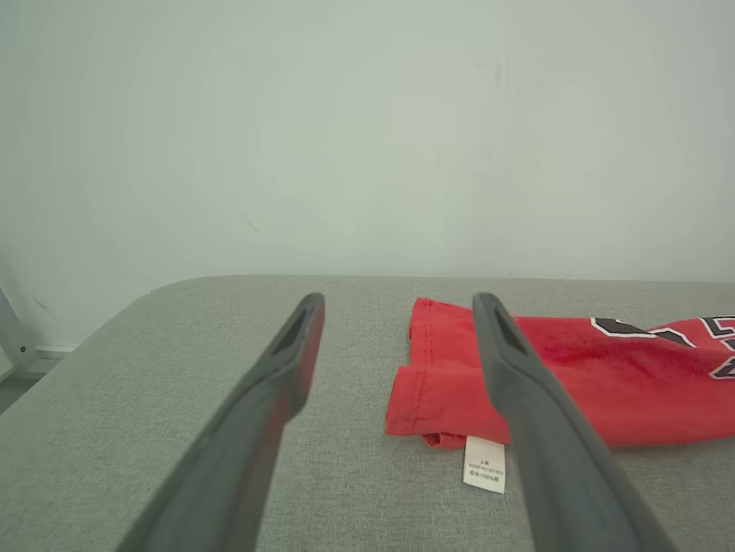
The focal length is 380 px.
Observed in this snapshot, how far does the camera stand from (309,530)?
8.11 inches

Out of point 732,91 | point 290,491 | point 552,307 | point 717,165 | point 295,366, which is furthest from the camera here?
point 717,165

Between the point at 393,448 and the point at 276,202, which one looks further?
the point at 276,202

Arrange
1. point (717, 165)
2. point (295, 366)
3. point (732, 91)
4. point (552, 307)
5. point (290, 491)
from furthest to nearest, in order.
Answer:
1. point (717, 165)
2. point (732, 91)
3. point (552, 307)
4. point (290, 491)
5. point (295, 366)

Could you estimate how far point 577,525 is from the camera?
0.170 feet

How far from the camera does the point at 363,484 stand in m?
0.224

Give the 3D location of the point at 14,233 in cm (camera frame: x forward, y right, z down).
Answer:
(66.9, -61.5, -7.4)

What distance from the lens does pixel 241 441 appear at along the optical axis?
0.218 ft

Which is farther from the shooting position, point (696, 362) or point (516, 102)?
point (516, 102)

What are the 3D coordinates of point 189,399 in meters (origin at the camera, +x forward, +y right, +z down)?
(0.295, -0.135, 0.094)

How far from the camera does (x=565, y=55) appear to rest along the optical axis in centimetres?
47.0

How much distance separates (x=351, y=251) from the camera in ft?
2.061

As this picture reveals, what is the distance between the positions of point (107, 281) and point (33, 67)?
1.145 ft

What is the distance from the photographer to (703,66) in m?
0.456

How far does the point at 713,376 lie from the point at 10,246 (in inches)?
38.77

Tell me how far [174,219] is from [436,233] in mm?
429

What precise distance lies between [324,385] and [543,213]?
1.484 feet

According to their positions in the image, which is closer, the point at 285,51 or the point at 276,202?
the point at 285,51

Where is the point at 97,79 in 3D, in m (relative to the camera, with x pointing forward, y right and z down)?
(0.541, -0.388, -0.283)

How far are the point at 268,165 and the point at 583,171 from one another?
0.475 meters

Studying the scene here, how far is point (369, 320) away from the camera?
0.367 metres

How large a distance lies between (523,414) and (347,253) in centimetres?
56.7

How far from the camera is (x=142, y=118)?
560 mm
